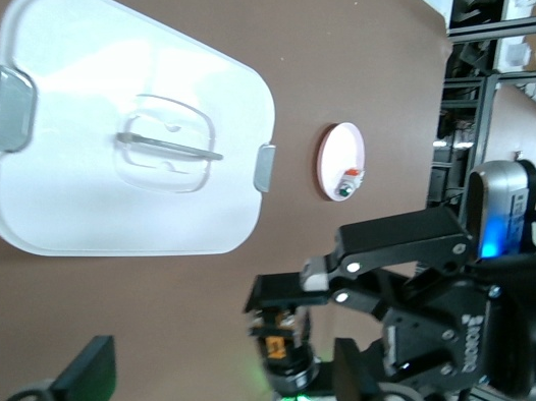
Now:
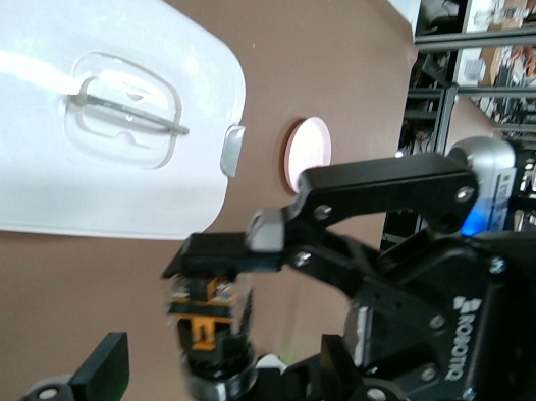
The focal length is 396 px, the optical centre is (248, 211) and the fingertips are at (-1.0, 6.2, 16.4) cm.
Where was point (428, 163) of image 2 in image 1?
[434, 222]
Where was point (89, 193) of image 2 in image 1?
[136, 220]
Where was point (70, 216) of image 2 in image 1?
[121, 241]
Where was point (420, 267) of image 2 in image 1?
[433, 295]
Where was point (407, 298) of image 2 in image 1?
[422, 320]
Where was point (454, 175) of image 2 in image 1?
[451, 236]
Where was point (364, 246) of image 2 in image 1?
[392, 275]
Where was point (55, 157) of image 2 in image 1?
[107, 190]
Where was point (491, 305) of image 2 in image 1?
[492, 319]
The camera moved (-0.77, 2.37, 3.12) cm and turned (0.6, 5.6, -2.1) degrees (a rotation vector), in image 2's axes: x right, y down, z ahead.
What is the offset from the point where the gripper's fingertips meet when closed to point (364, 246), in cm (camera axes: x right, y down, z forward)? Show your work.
Same point in image 1: (392, 275)
Lens distortion: small
With the camera's turn undone = (392, 275) rotated by (-0.6, -5.6, 2.1) degrees = (347, 282)
Disparity in y = 282 - 246 = 36 px
Pixels from centre = 282 - 211 = 71 px
Depth = (focal length × move down - pixels from centre × move ahead) / disparity = (396 × 2.37 - 71 × 3.12) / 36 = (938.52 - 221.52) / 36 = 717 / 36 = 19.9 cm
Right of the camera = (x - centre x) × depth / focal length = (364 - 248) × 19.9 / 396 = 5.8 cm
Down from the camera = (y - centre y) × depth / focal length = (246 - 211) × 19.9 / 396 = 1.8 cm
From the fingertips = (right, down, depth) - fingertips = (5.8, 1.8, 19.9) - (-1.0, 6.2, 16.4) = (6.8, -4.4, 3.5) cm
Would the fingertips close on that exact spot? no
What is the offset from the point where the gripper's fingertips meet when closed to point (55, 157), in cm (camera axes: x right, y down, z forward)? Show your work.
Same point in image 1: (107, 190)
Lens distortion: small
With the camera's turn undone = (107, 190) rotated by (-0.6, -5.6, 2.1) degrees = (63, 187)
Disparity in y = 187 - 157 = 30 px
Pixels from centre = 187 - 211 = -24 px
Depth = (focal length × move down - pixels from centre × move ahead) / disparity = (396 × 2.37 - (-24) × 3.12) / 30 = (938.52 - (-74.88)) / 30 = 1013.4 / 30 = 33.8 cm
Right of the camera ≈ -16.6 cm
Down from the camera ≈ -4.7 cm
From the fingertips = (right, down, depth) - fingertips = (-16.6, -4.7, 33.8) - (-1.0, 6.2, 16.4) = (-15.6, -10.9, 17.4) cm
Would the fingertips close on that exact spot? no
